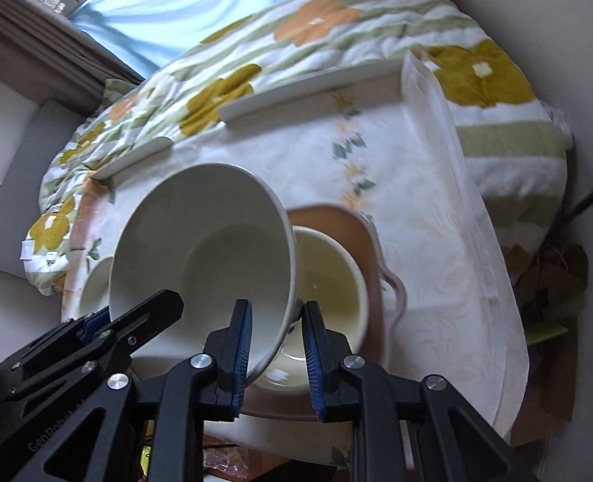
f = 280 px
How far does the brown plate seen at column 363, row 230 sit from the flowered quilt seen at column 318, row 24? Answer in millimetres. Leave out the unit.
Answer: 771
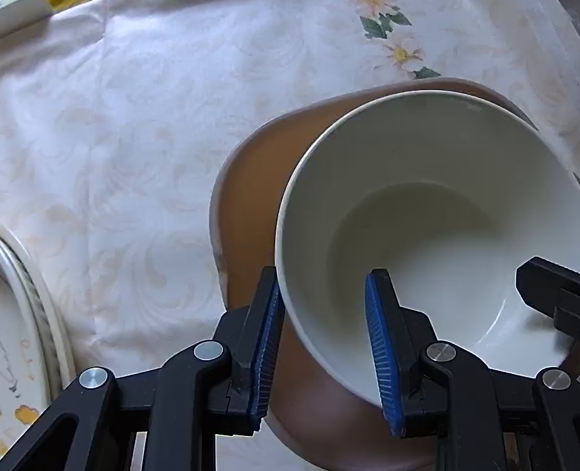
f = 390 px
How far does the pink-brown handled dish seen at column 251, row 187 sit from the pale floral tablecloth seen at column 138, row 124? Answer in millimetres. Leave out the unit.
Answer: 130
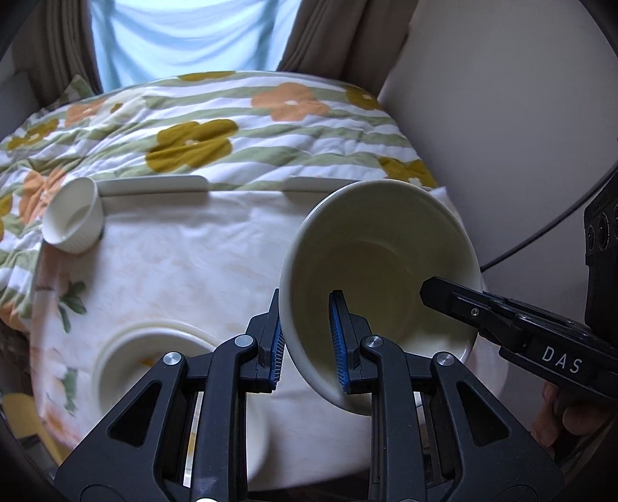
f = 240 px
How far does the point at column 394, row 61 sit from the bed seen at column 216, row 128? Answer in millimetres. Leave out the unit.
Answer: 1062
